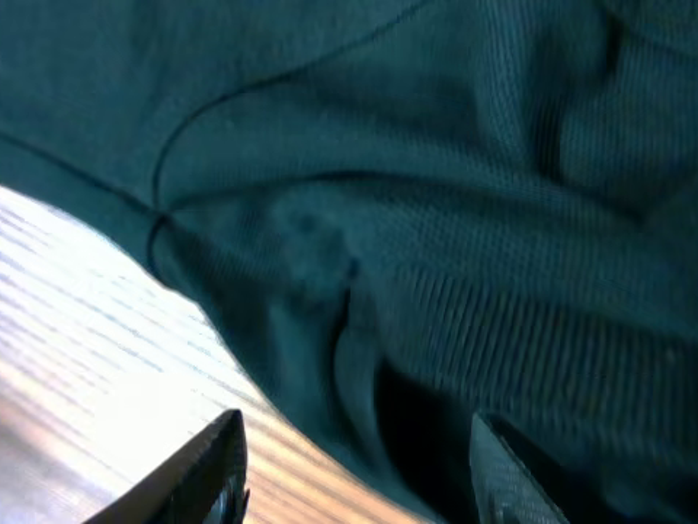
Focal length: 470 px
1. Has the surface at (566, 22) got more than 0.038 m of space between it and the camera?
yes
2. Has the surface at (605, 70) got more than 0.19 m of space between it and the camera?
no
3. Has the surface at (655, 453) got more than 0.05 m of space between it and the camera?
yes
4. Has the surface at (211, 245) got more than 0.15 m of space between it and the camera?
no
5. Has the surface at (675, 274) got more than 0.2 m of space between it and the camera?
no
